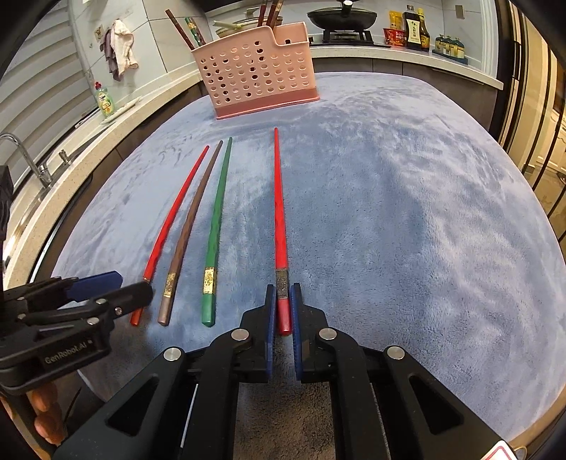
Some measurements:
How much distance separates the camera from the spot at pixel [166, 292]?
13.7 cm
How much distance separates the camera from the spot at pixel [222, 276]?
14.3 cm
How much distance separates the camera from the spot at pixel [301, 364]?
6.3 cm
